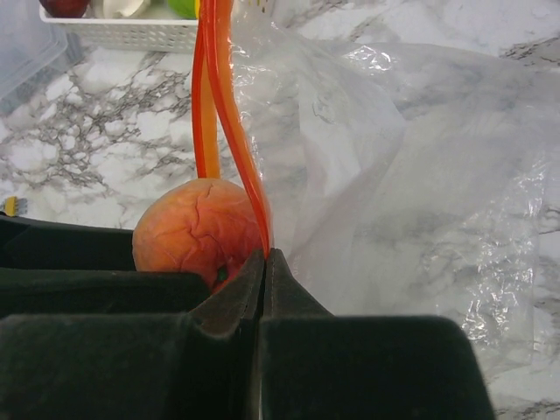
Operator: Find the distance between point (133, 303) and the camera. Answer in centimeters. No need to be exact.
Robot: 13 centimeters
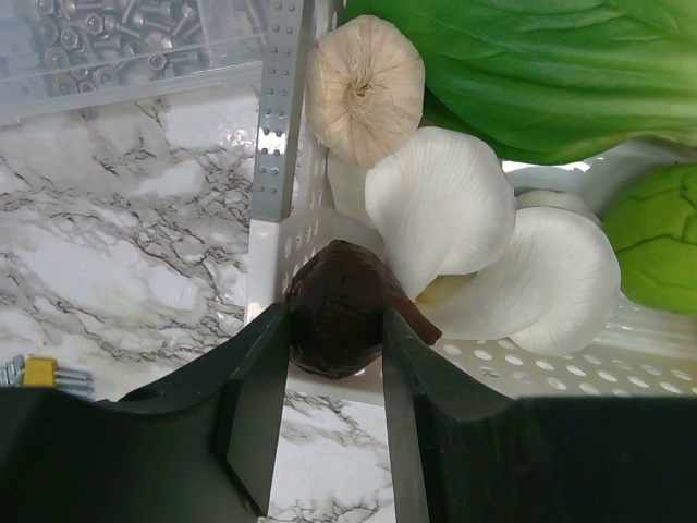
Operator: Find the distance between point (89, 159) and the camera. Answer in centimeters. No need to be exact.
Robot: 24 centimeters
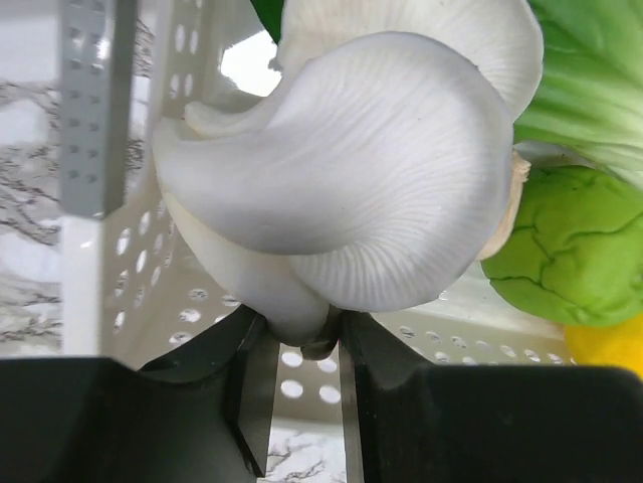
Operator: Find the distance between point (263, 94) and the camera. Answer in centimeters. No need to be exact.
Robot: 17 centimeters
